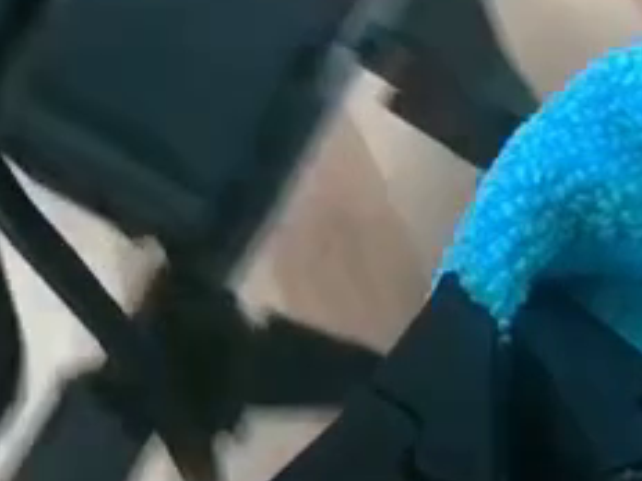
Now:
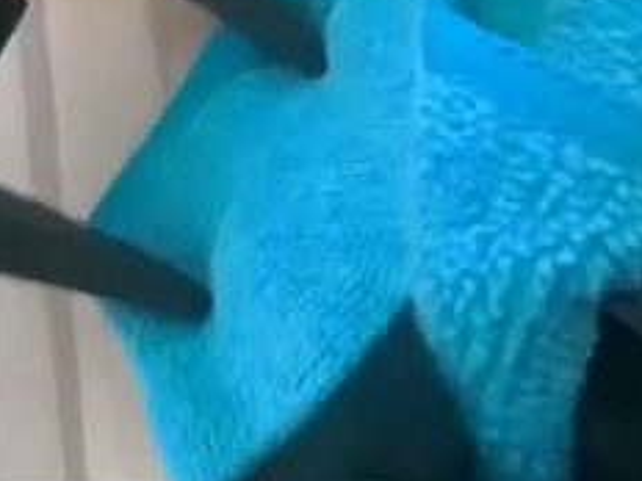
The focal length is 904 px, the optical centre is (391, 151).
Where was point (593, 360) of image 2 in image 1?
on the gripper
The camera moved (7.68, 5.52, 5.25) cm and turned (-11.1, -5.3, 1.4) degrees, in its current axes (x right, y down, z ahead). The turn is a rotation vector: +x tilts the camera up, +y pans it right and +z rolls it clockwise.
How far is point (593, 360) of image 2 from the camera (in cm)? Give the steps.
In image 1: it moves with the camera, so can't triangulate
Depth ≈ 7.9 cm
